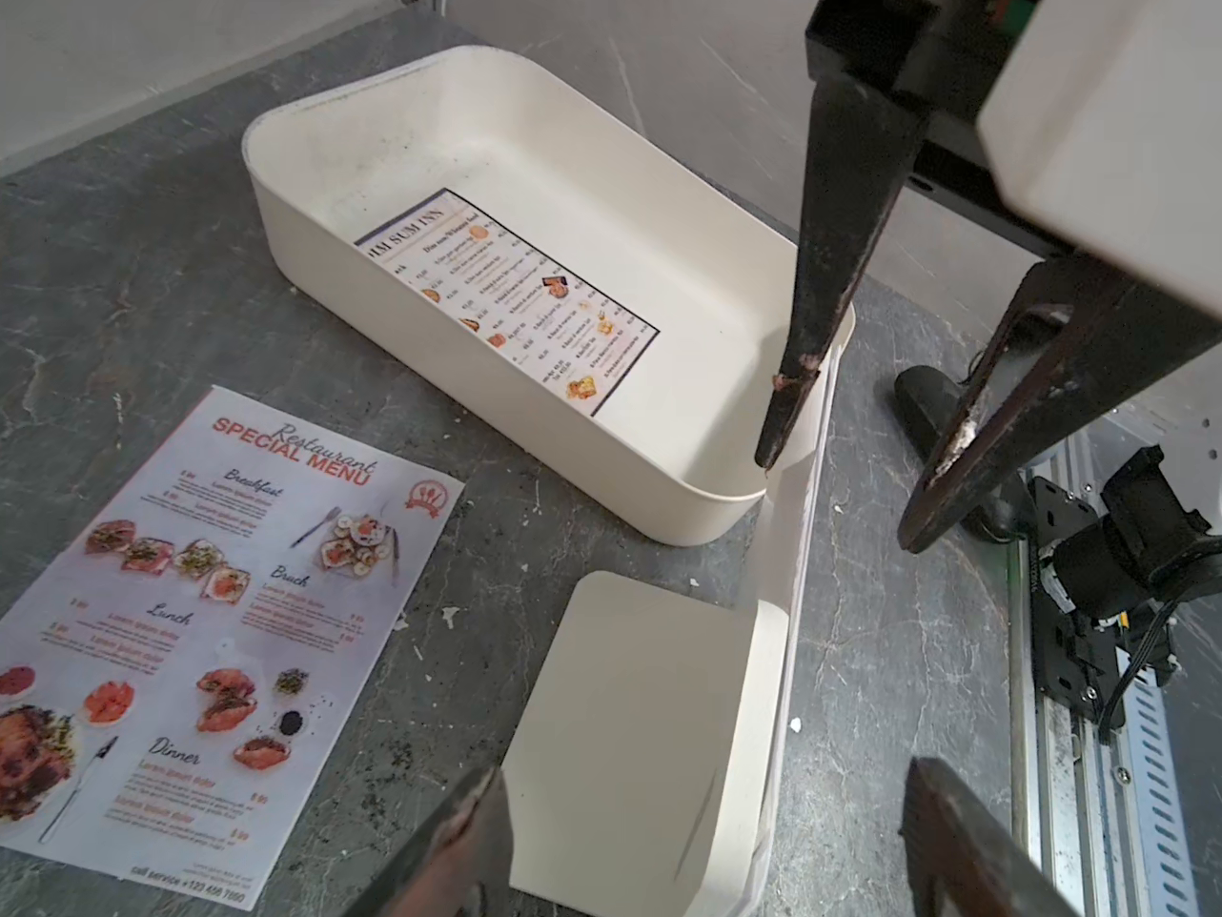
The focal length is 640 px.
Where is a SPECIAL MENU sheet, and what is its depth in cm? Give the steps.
Location: (126, 738)
Opposite edges: (32, 583), (337, 736)
Apparent size = sqrt((337 - 32)**2 + (736 - 583)**2) = 341 px
Real size ~ 14.3 cm
Distance = focal length * real size / apparent size = 640 * 14.3 / 341 = 26.8 cm
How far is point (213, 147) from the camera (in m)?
0.444
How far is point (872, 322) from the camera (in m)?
0.638
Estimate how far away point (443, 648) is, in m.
0.324
